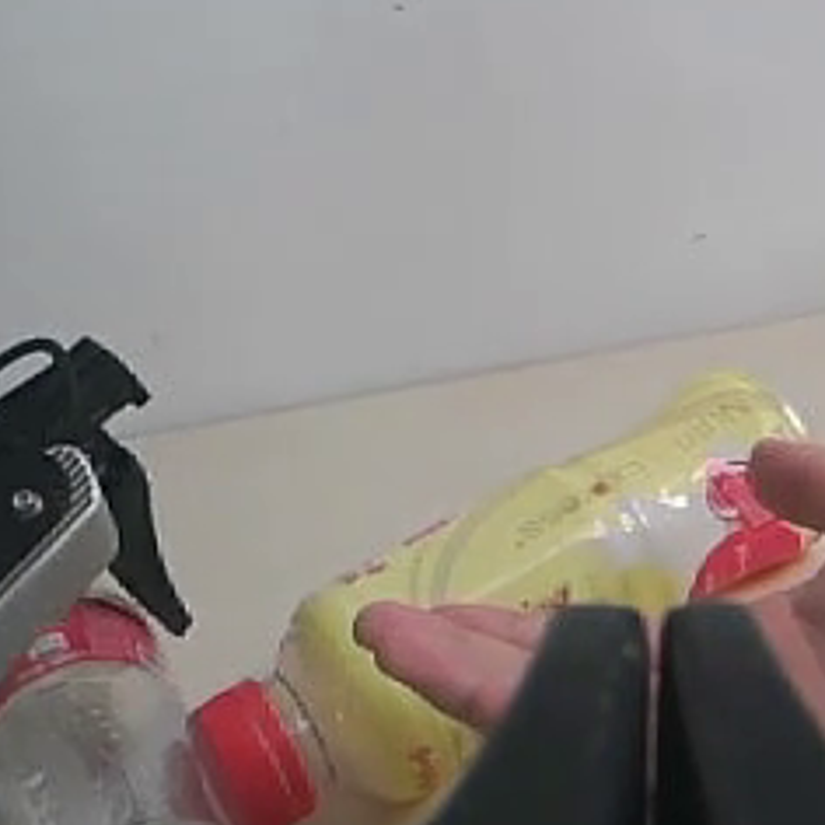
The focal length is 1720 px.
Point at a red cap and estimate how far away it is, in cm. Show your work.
Location: (256, 774)
Edges: (207, 784), (292, 742)
Apparent span = sqrt((292 - 207)**2 + (784 - 742)**2) = 95 px
Real span ~ 2.3 cm
Depth = focal length * real span / apparent span = 1720 * 2.3 / 95 = 41.6 cm
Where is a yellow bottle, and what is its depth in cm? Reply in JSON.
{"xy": [644, 526], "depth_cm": 47.3}
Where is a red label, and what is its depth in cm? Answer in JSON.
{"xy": [103, 630], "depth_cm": 47.9}
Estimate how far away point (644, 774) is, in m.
0.099
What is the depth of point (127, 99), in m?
0.682
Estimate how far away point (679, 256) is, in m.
0.691
